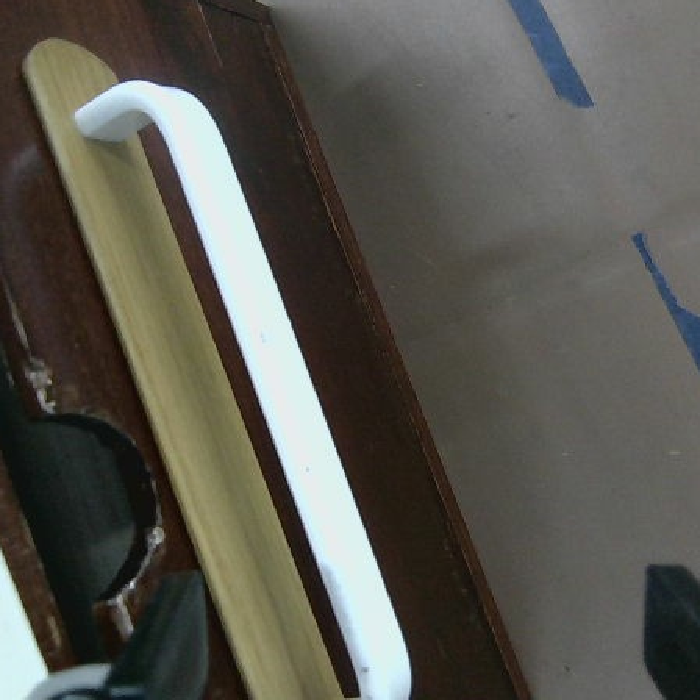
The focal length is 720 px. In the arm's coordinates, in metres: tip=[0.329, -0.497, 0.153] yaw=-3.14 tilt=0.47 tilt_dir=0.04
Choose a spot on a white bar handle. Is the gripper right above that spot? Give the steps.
White bar handle: pixel (132, 105)
Where the gripper would land: (568, 428)
Error right in the picture ≈ -0.069 m
Error up in the picture ≈ 0.110 m
Picture right, in the arm's axes = (cos(yaw), sin(yaw)) = (cos(-3.14), sin(-3.14)) = (-1.000, -0.002)
Picture up, in the arm's axes = (-sin(yaw), cos(yaw)) = (0.002, -1.000)
Move = error right × picture right + error up × picture up = -0.069 × (-1.000, -0.002) + 0.110 × (0.002, -1.000) = (0.069, -0.110) m
New position = tip + move = (0.329, -0.497) + (0.069, -0.110) = (0.398, -0.607) m
Distance to move = √(0.069² + (-0.110)²) = 0.130 m
Lined up (within 0.02 m)? 0.130 ≥ 0.02, so no
